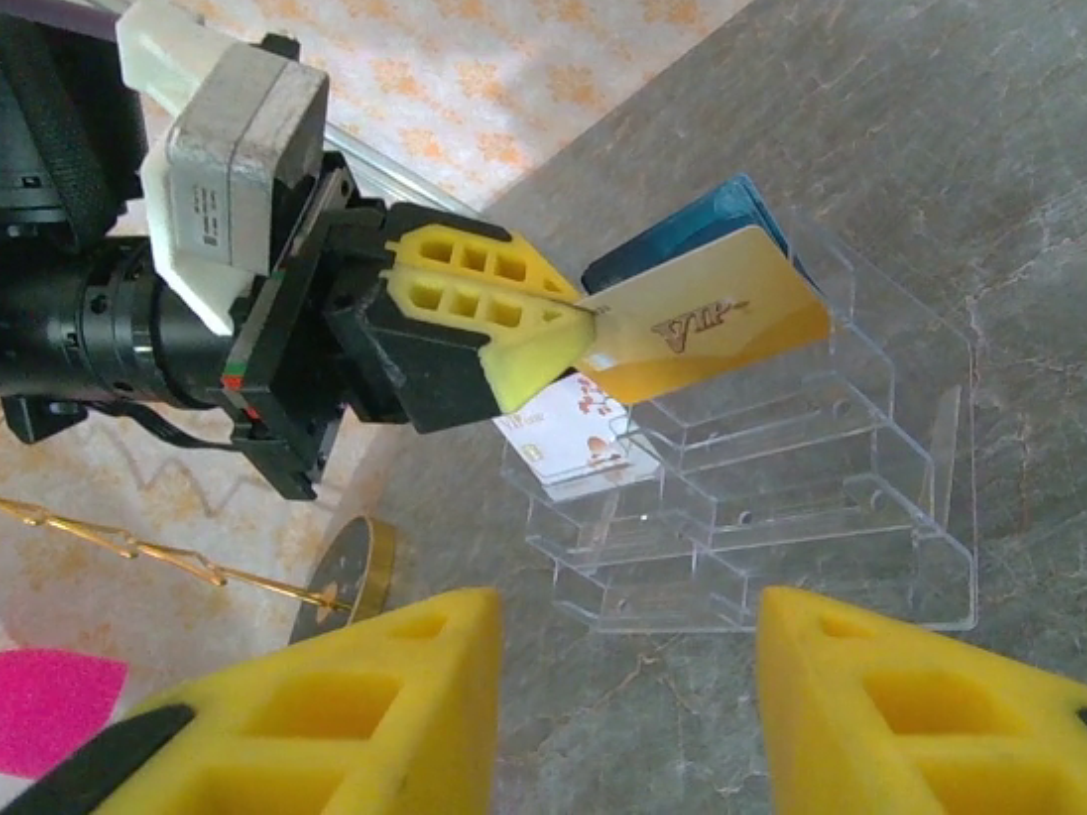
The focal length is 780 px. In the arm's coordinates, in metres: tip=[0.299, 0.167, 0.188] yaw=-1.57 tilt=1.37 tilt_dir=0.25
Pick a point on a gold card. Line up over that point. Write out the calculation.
Gold card: pixel (711, 326)
Going straight down, the gripper lands: below the image
Error right in the image: about -0.046 m
Error up in the image: about 0.134 m
Image right, in the arm's axes = (cos(yaw), sin(yaw)) = (cos(-1.57), sin(-1.57)) = (0.001, -1.000)
Image up, in the arm's axes = (-sin(yaw), cos(yaw)) = (1.000, 0.001)
Move = error right * image right + error up * image up = -0.046 * (0.001, -1.000) + 0.134 * (1.000, 0.001) = (0.134, 0.046) m
New position = tip + move = (0.299, 0.167) + (0.134, 0.046) = (0.433, 0.213) m
Distance to move = sqrt(0.134^2 + 0.046^2) = 0.142 m
Lined up to begin with (within 0.02 m)? 0.142 >= 0.02, so no
